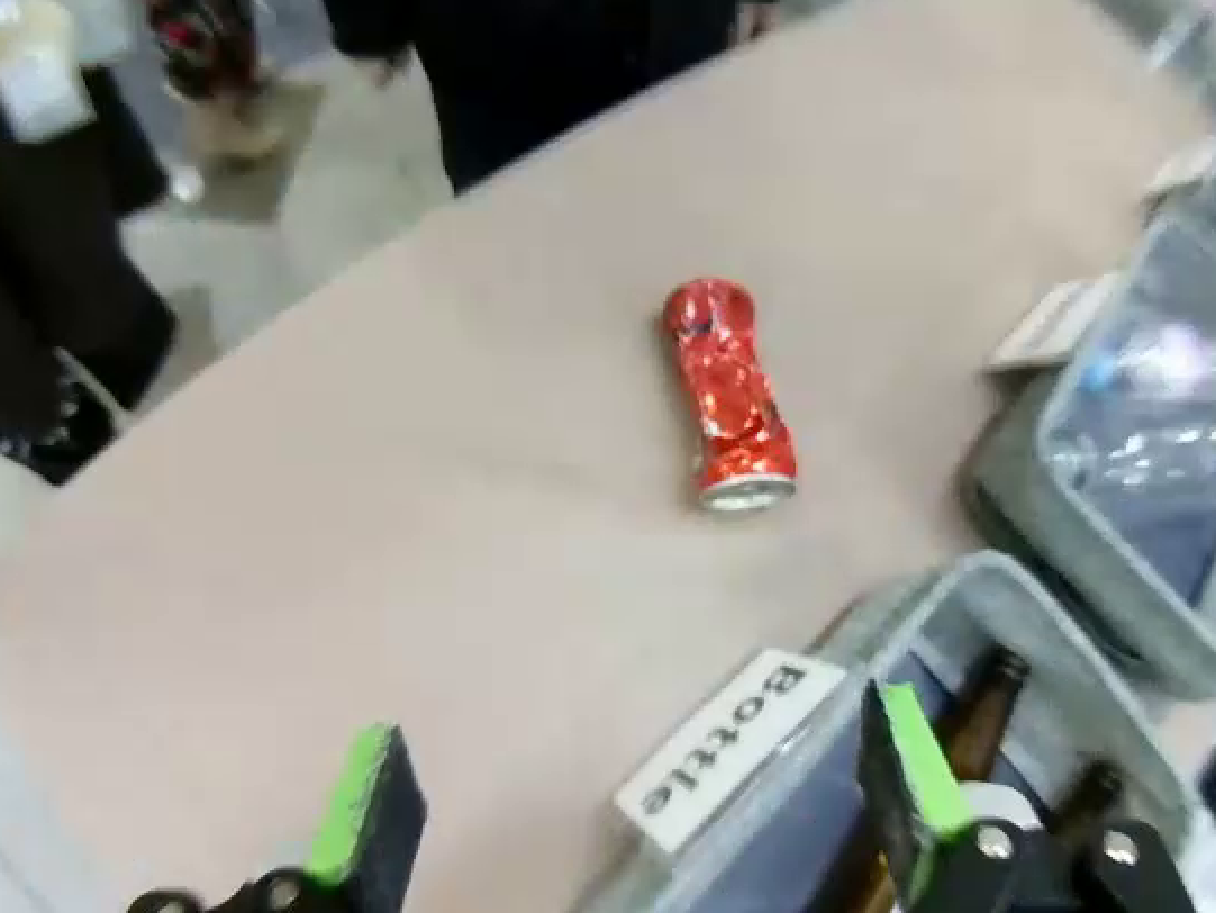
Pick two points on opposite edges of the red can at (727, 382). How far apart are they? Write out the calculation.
True size ≈ 12.7 cm
Edge pixels: (707, 279), (753, 509)
Apparent size = sqrt((753 - 707)^2 + (509 - 279)^2) = 235 px
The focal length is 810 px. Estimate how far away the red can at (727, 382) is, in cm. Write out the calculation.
Depth = focal length * true size / apparent size = 810 * 12.7 / 235 = 43.8 cm
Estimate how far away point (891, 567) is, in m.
0.44
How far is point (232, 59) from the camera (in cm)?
123.0
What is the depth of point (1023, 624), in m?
0.38
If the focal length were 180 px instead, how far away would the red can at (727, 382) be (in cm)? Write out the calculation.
Depth = focal length * true size / apparent size = 180 * 12.7 / 235 = 9.7 cm
